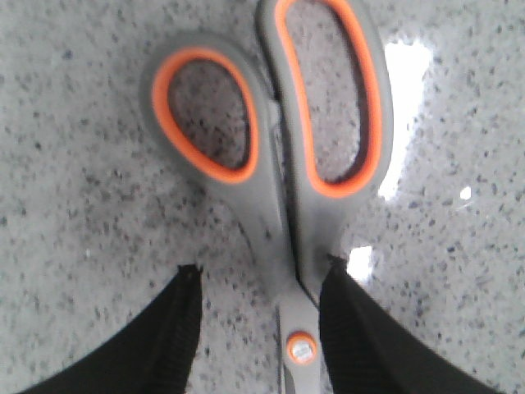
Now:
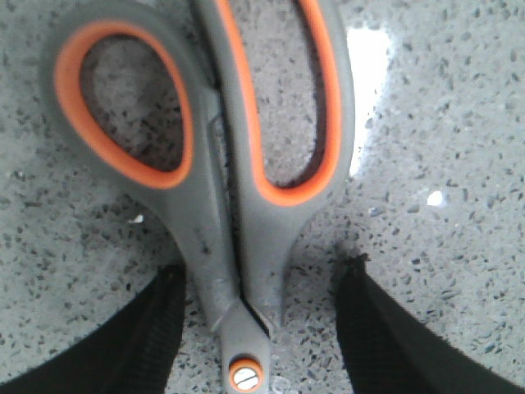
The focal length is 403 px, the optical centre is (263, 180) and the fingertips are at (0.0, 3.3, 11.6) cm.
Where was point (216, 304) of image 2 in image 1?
[276, 284]
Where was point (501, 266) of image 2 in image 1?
out of view
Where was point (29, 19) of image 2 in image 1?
[129, 48]
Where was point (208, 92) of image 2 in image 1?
[270, 102]
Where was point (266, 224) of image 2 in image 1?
[318, 214]
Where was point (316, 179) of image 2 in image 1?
[360, 175]
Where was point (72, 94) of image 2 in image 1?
[163, 107]
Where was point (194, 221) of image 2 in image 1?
[258, 211]
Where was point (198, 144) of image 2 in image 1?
[262, 146]
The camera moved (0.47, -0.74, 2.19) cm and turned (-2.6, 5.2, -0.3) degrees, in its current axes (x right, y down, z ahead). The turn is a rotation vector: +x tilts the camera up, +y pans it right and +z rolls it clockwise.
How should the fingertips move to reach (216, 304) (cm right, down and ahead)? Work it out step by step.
Match in image 1: (276, 284)
Lens distortion: small
Corrected for the turn = (276, 284) rotated by (2.6, -5.2, 0.3) degrees = (239, 265)
Parallax in y = 265 - 304 = -39 px
Pixels from centre = 265 - 180 = 85 px
Depth = (focal length * move down - pixels from centre * move ahead) / parallax = (403 * (-0.74) - 85 * 2.19) / (-39) = (-298.22 - 186.15) / (-39) = -484.37 / (-39) = 12.4 cm
Right of the camera = (x - centre x) * depth / focal length = (216 - 263) * 12.4 / 403 = -1.4 cm
Down from the camera = (y - centre y) * depth / focal length = (304 - 180) * 12.4 / 403 = 3.8 cm
Offset = (right, down, depth) - fingertips = (-1.4, 3.8, 12.4) - (0.0, 3.3, 11.6) = (-1.4, 0.5, 0.8) cm
Would the fingertips close on that exact spot? maybe
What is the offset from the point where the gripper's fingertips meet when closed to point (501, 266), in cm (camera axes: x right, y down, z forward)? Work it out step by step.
Match in image 1: out of view, so can't triangulate
Depth: about 12.6 cm
Right of the camera = (x - centre x) * depth / focal length = (501 - 263) * 12.6 / 403 = 7.4 cm
Down from the camera = (y - centre y) * depth / focal length = (266 - 180) * 12.6 / 403 = 2.7 cm
Offset = (right, down, depth) - fingertips = (7.4, 2.7, 12.6) - (0.0, 3.3, 11.6) = (7.4, -0.6, 1.0) cm
Would the fingertips close on that exact spot? no
